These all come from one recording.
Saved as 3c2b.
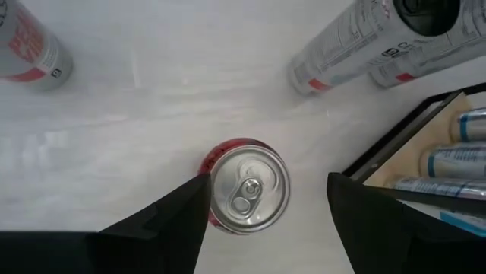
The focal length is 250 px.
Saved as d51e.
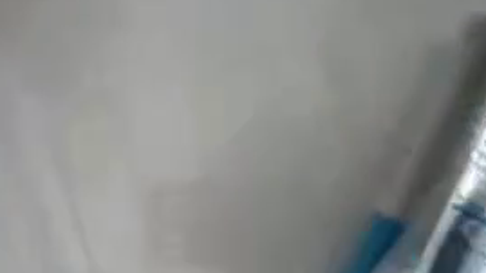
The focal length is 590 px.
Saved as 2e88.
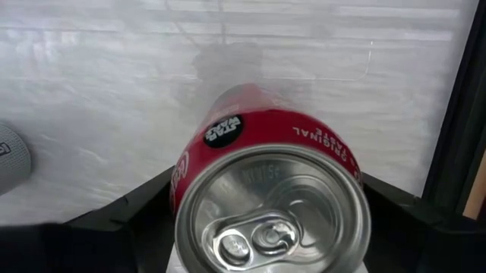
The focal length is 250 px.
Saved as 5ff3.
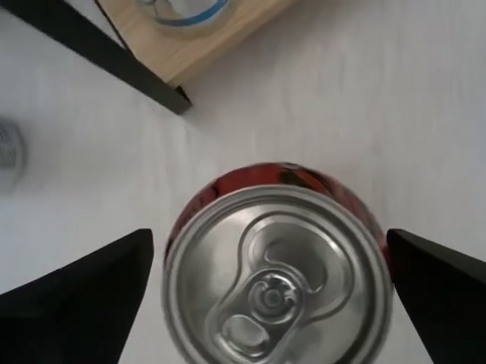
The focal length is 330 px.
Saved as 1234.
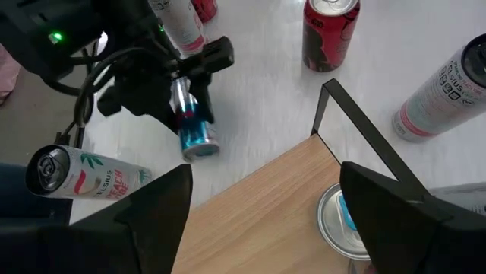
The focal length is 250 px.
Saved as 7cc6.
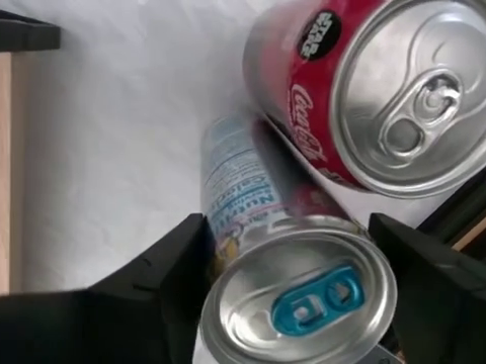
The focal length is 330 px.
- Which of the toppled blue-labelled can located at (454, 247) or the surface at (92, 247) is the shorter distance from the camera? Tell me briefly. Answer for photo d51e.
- Pretty sure it's the toppled blue-labelled can located at (454, 247).
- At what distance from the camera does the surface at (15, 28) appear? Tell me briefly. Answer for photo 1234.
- That's 17.6 centimetres.
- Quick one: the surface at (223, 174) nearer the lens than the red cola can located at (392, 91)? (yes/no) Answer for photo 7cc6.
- No
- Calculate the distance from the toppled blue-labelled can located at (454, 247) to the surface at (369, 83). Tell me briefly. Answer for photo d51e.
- About 7.6 centimetres.
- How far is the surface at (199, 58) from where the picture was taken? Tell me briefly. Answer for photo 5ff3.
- The camera is 15.5 centimetres from the surface at (199, 58).
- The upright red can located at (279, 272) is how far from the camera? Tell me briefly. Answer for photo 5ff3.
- Looks like 8.2 centimetres.
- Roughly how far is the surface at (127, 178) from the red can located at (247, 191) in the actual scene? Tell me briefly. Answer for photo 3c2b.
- roughly 15.8 centimetres
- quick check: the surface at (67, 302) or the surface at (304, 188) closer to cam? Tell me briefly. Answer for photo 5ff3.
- That's the surface at (67, 302).
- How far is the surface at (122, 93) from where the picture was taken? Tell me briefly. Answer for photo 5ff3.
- About 20.7 centimetres from the camera.
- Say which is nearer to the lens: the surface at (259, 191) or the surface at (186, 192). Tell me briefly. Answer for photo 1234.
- That's the surface at (186, 192).
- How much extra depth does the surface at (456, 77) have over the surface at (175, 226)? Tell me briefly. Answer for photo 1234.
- Depth difference is 13.0 centimetres.
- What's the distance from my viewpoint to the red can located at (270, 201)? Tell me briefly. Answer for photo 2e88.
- Around 7.0 centimetres.
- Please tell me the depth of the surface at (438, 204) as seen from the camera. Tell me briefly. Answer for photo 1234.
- Somewhere near 7.3 centimetres.
